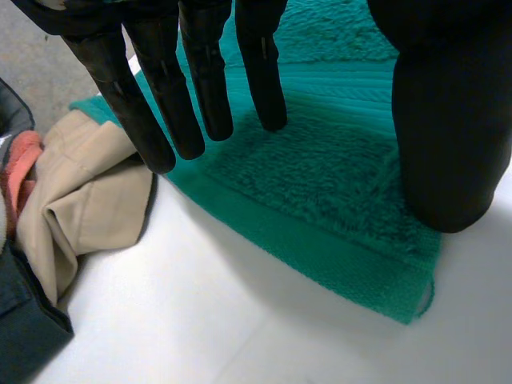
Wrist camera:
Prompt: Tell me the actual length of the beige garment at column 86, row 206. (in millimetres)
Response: Roughly 114 millimetres.

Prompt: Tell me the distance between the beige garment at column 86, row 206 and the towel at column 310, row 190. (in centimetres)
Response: Approximately 12.3 centimetres.

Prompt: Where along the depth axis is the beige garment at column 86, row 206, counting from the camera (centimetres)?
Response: Maybe 17.2 centimetres.

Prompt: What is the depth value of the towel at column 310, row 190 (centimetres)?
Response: Maybe 13.5 centimetres.

